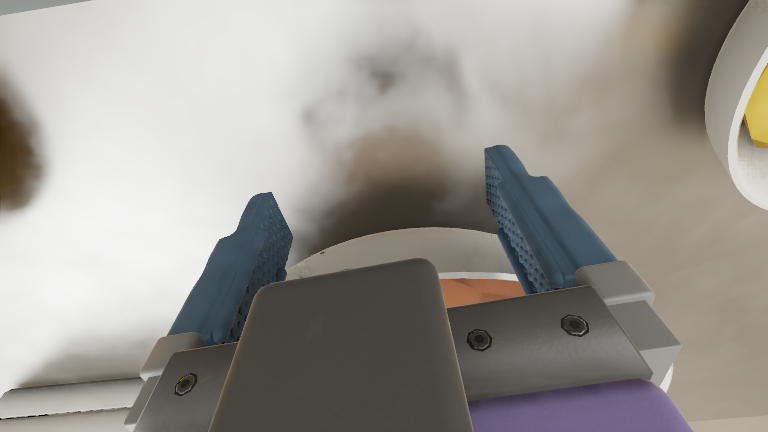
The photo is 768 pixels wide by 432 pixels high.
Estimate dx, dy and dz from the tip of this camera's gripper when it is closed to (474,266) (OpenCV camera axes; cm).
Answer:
(3.9, 3.0, -1.6)

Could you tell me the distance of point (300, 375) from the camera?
44 mm

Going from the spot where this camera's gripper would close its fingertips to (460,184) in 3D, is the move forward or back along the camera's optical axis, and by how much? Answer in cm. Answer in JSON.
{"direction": "forward", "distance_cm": 6.0}

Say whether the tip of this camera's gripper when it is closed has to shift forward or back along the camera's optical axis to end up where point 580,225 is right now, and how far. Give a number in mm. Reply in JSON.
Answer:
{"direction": "back", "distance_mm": 61}

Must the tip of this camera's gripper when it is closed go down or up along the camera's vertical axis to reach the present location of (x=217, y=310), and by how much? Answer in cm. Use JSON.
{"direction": "down", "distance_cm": 3.7}

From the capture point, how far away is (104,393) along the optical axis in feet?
1.072

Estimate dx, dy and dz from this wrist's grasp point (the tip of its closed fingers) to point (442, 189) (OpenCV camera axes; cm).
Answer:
(3.9, -0.8, 6.2)

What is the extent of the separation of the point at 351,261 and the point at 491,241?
72 mm

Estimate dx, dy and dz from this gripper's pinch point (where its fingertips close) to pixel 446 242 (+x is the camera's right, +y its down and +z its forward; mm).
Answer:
(32, 22, 8)

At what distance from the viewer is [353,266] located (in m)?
0.154

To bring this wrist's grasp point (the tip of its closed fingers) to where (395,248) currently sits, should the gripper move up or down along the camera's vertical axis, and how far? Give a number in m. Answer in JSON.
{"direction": "down", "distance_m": 0.025}

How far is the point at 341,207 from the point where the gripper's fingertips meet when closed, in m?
0.072

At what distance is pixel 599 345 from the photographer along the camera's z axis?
60 millimetres

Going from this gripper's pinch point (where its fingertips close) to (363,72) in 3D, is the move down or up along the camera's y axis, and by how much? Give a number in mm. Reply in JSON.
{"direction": "up", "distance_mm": 64}

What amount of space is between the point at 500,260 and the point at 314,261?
93mm

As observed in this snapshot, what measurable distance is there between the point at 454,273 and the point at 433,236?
1.60 inches

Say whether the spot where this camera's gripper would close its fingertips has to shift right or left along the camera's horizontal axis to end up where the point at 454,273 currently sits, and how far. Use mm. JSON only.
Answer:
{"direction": "right", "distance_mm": 29}

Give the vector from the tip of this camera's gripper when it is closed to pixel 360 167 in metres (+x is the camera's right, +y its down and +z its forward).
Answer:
(-0.013, -0.020, 0.050)

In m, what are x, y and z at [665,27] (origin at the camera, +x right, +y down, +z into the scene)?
(0.138, -0.092, 0.168)

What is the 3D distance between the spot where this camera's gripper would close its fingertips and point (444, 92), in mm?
70
